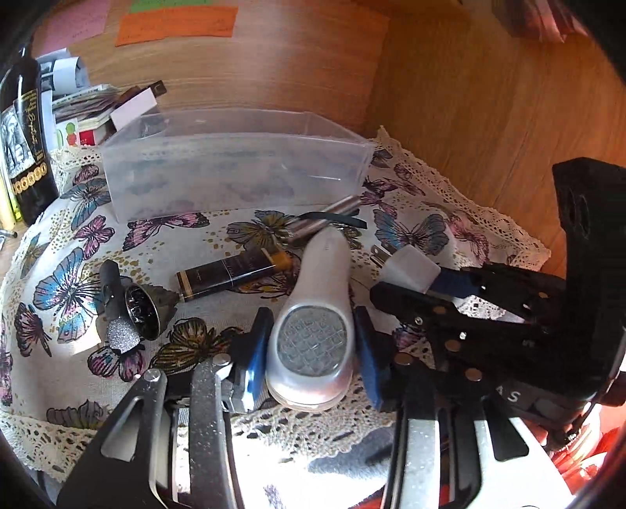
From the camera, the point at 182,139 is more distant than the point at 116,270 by 0.037 m.
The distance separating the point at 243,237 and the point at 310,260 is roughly 0.068 m.
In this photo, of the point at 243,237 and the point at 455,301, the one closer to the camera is the point at 455,301.
